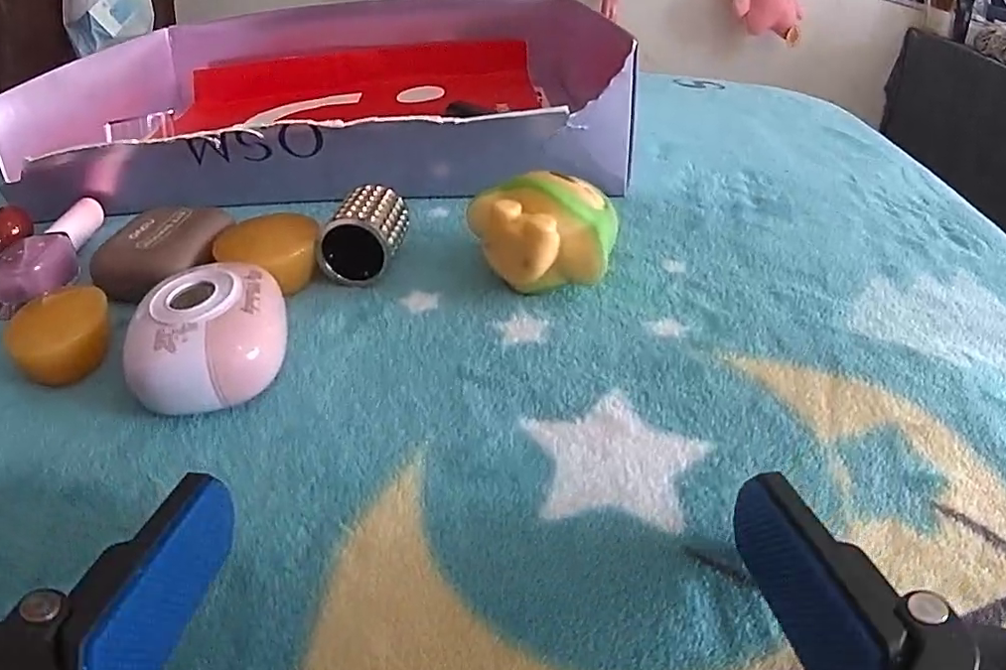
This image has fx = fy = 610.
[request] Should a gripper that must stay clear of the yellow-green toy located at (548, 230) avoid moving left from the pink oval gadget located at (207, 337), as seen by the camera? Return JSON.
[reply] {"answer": "no"}
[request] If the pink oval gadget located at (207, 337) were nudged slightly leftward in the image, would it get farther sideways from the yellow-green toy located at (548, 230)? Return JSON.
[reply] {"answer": "yes"}
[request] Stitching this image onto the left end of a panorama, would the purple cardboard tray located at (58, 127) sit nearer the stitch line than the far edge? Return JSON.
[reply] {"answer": "no"}
